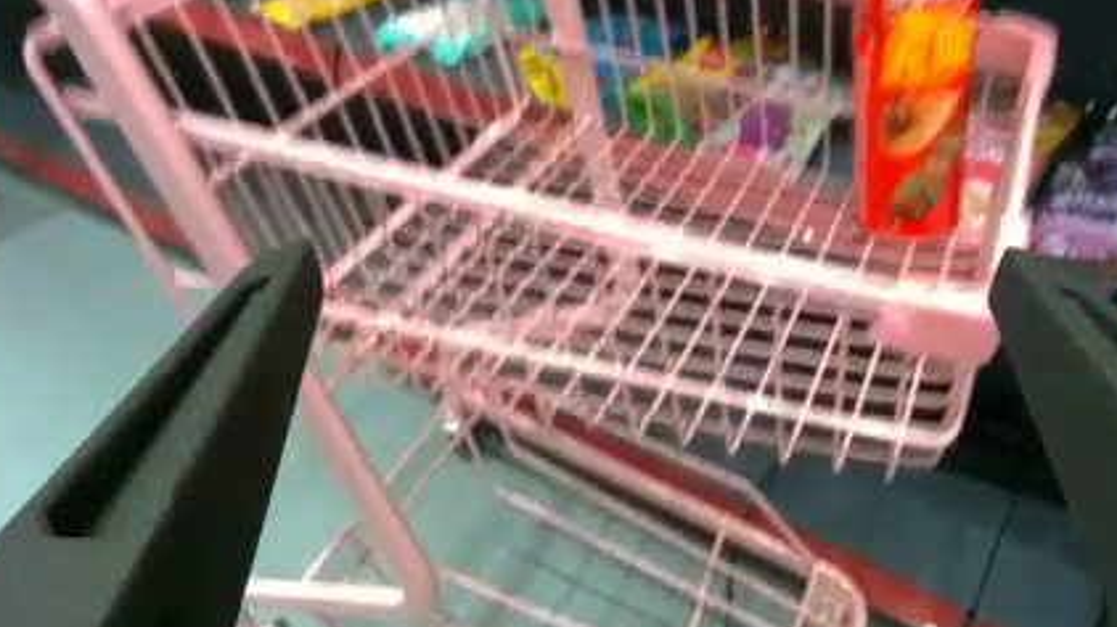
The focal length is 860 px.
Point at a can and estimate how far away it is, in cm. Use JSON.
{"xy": [919, 48], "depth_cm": 46.8}
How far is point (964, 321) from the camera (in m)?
0.314
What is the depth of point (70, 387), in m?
1.406
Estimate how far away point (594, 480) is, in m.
1.109
